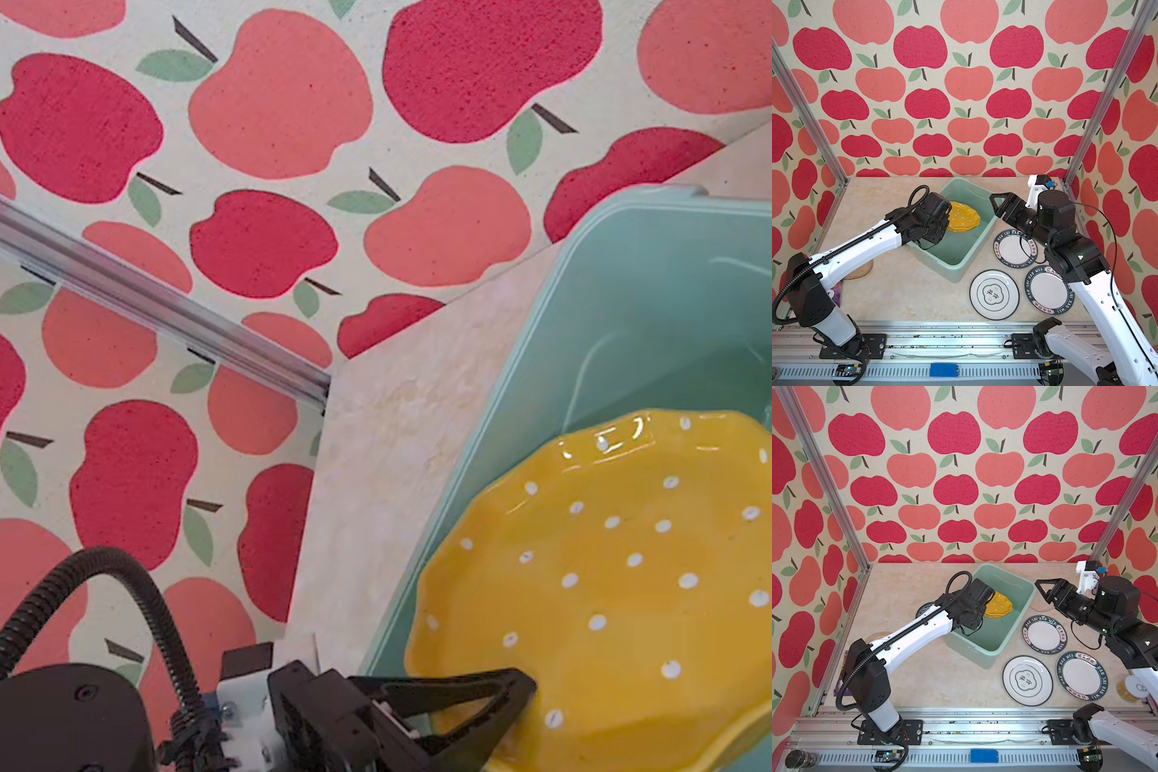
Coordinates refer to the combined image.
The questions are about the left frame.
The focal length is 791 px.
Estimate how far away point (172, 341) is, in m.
0.963
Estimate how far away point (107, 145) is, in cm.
75.8
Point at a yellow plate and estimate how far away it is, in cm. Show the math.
Location: (635, 599)
Endpoints: (526, 458), (757, 741)
Span in the image = sqrt((757 - 526)^2 + (741 - 458)^2) = 365 px
True span: about 17.2 cm
Distance = focal length * true span / span in the image = 791 * 17.2 / 365 = 37.3 cm
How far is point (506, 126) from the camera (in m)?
0.680
